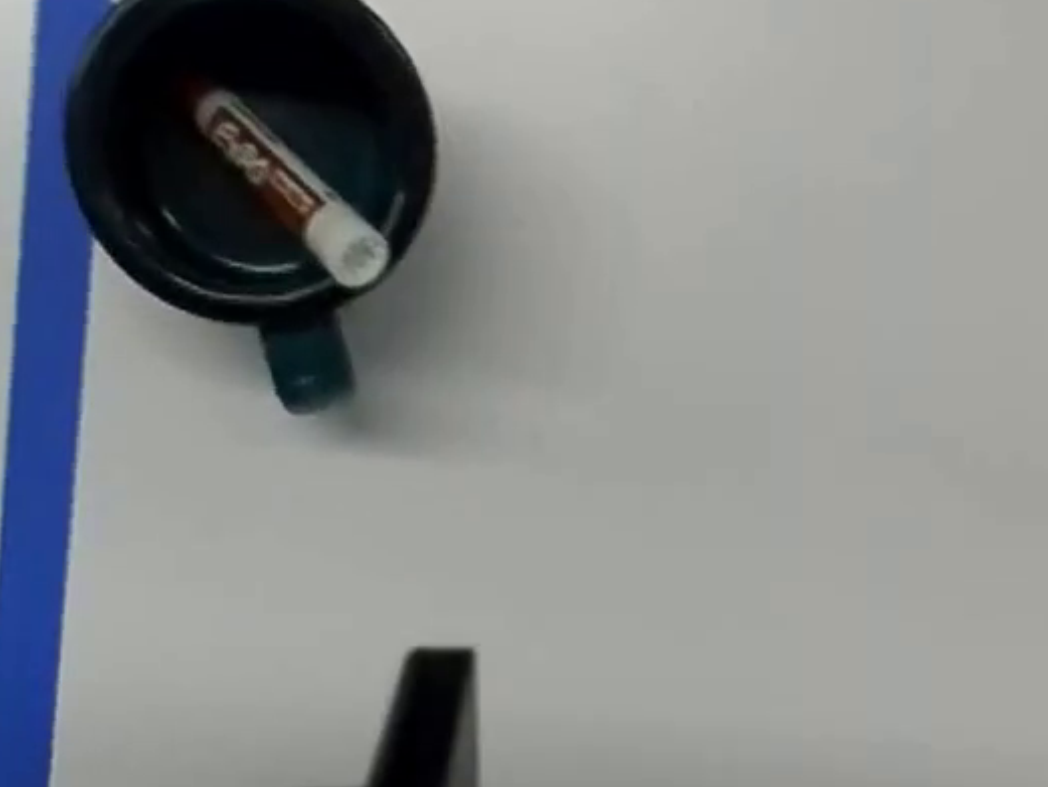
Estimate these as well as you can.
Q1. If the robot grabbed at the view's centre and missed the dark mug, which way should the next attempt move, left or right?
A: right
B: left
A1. B

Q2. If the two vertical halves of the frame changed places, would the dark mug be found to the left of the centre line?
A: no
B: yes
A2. A

